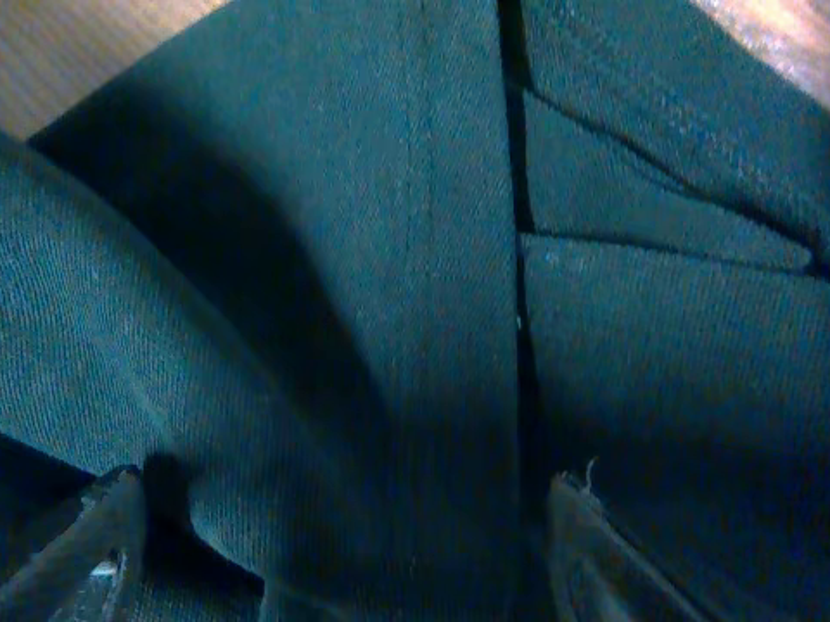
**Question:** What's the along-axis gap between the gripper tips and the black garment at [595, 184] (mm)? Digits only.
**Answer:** 46

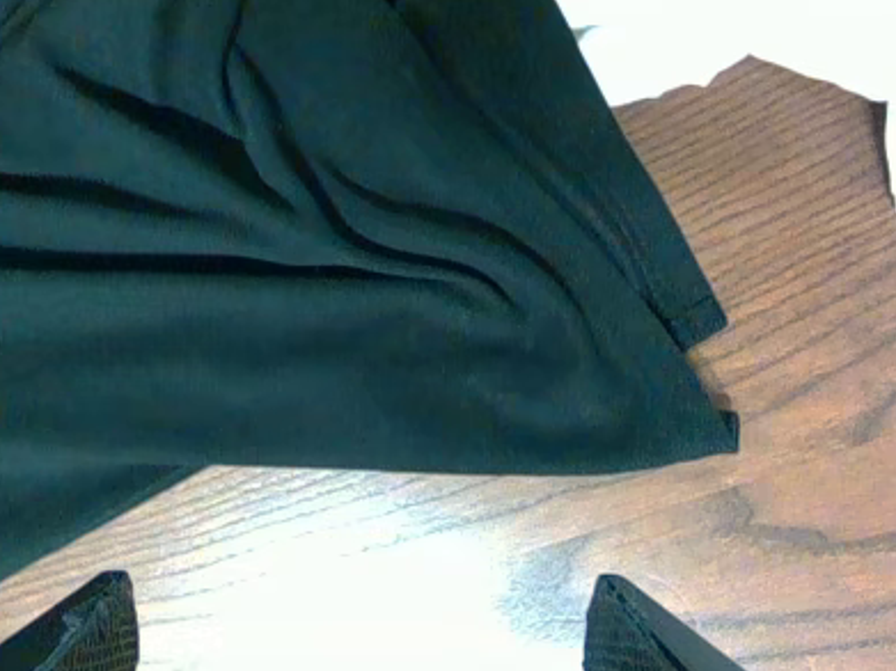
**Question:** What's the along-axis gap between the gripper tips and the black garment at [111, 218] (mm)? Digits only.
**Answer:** 224

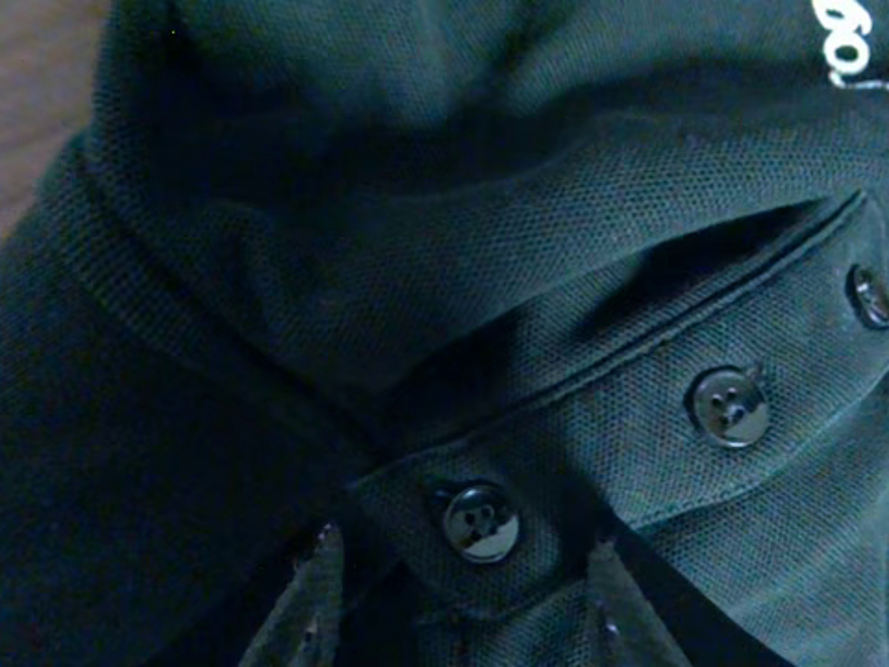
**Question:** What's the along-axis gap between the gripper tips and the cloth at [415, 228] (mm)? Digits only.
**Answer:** 9

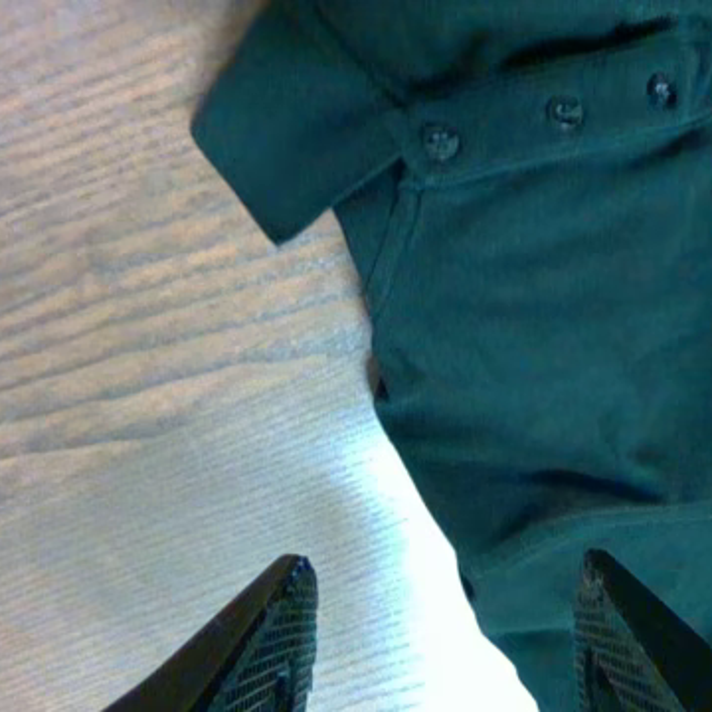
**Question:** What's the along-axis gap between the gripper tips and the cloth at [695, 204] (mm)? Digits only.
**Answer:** 167

